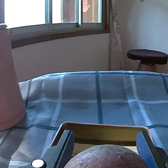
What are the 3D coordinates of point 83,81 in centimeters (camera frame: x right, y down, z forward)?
(0.0, -0.7, 44.4)

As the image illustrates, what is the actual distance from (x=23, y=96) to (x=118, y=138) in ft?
1.029

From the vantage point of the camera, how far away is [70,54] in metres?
1.709

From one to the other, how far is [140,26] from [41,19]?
5.715 ft

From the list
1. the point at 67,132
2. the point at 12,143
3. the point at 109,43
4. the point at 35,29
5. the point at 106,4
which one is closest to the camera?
the point at 67,132

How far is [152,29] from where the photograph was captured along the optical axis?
90.60 inches

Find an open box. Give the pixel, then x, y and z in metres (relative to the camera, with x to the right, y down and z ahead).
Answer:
[105,130], at (0.035, 0.079, 0.252)

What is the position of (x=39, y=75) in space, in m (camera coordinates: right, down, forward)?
(-0.412, -0.082, 1.375)

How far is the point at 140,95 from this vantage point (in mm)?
405

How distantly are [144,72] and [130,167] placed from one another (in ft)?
1.442

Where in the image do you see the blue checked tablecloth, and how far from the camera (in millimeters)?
(127, 101), 390 millimeters

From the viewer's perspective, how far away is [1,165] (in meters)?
0.212

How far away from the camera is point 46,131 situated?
30.4 cm

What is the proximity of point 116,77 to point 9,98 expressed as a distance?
0.297 metres

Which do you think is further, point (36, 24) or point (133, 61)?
point (133, 61)

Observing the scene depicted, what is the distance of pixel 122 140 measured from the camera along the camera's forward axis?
0.254 metres

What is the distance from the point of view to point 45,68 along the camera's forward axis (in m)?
1.430

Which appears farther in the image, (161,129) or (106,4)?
(106,4)

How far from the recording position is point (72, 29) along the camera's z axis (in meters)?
1.722
